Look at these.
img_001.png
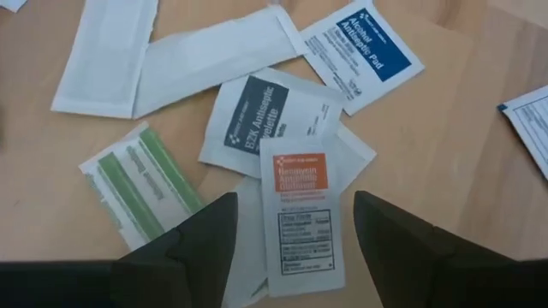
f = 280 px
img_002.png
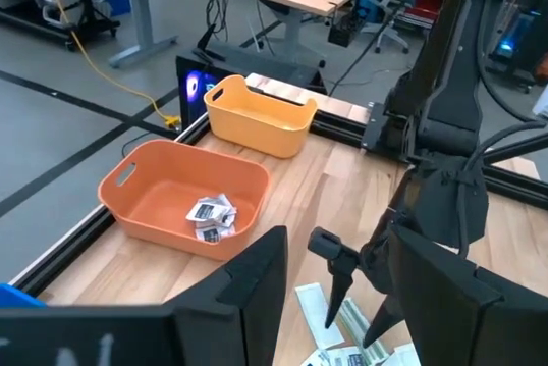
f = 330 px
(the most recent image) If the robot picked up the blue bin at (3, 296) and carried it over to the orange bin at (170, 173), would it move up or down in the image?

Up.

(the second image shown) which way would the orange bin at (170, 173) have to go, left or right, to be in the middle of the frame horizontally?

Right.

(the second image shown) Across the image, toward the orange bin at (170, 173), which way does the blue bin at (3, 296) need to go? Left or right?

Right.

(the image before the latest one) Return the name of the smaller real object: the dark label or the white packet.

The dark label.

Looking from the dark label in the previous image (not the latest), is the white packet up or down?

Up.

